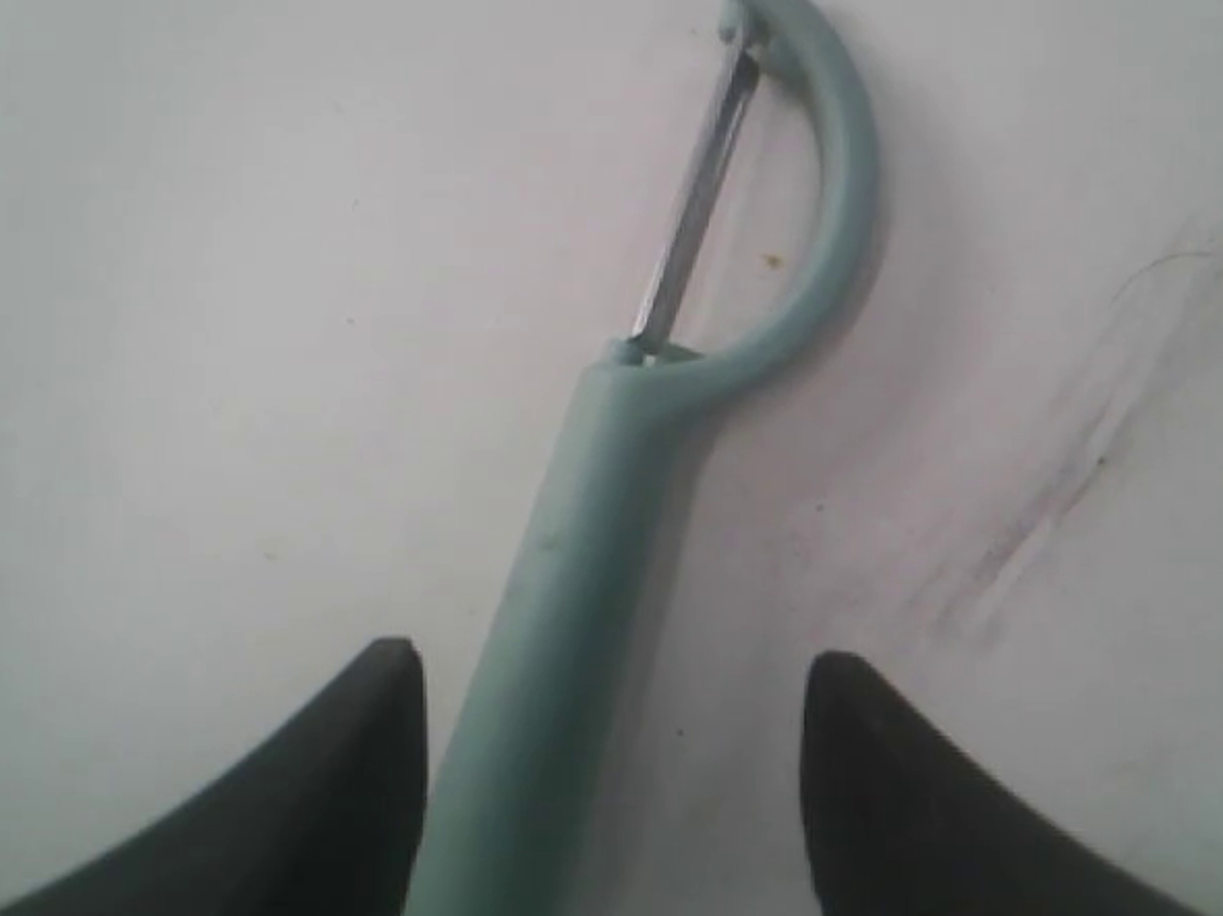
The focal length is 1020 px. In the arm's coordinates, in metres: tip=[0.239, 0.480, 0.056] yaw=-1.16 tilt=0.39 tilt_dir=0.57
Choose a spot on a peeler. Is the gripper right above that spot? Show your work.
Peeler: pixel (573, 624)
Going straight down, the gripper lands at: (624, 671)
Gap right in the picture ≈ -0.007 m
Gap up in the picture ≈ 0.007 m
Picture right, in the arm's axes = (cos(yaw), sin(yaw)) = (cos(-1.16), sin(-1.16)) = (0.399, -0.917)
Picture up, in the arm's axes = (-sin(yaw), cos(yaw)) = (0.917, 0.399)
Move = gap right × picture right + gap up × picture up = -0.007 × (0.399, -0.917) + 0.007 × (0.917, 0.399) = (0.004, 0.009) m
Goal = tip + move = (0.239, 0.480) + (0.004, 0.009) = (0.243, 0.489) m
Length of the move = √(0.004² + 0.009²) = 0.010 m
Lined up (within 0.02 m)? 0.010 < 0.02, so yes
